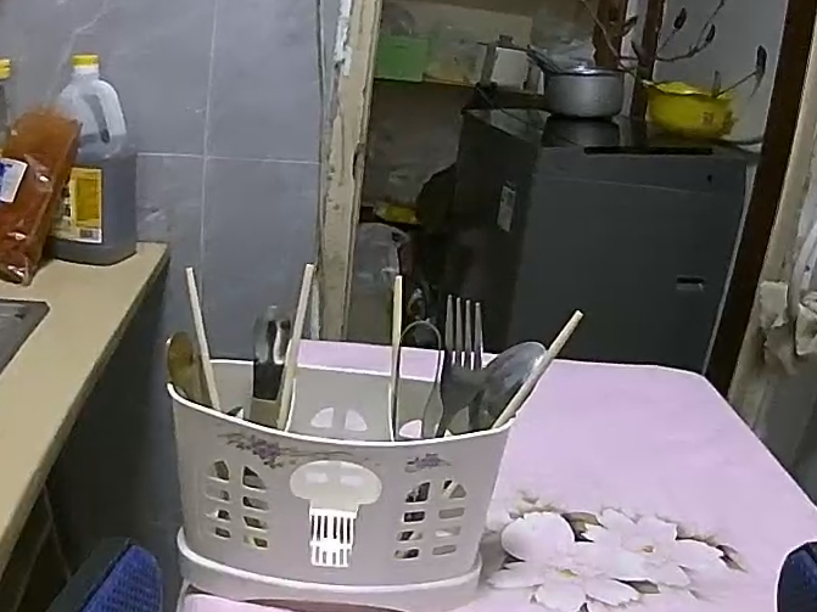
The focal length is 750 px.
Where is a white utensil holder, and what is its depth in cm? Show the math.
Position in the image: (323, 507)
Opposite edges: (179, 474), (490, 497)
Size in pixels = sqrt((490 - 179)**2 + (497 - 474)**2) = 312 px
Physical size ~ 17.3 cm
Depth = focal length * physical size / size in pixels = 750 * 17.3 / 312 = 41.6 cm
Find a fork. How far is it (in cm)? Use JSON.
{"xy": [465, 332], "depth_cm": 41.9}
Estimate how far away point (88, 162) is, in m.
0.781
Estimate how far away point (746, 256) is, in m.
1.237
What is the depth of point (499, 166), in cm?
152.2
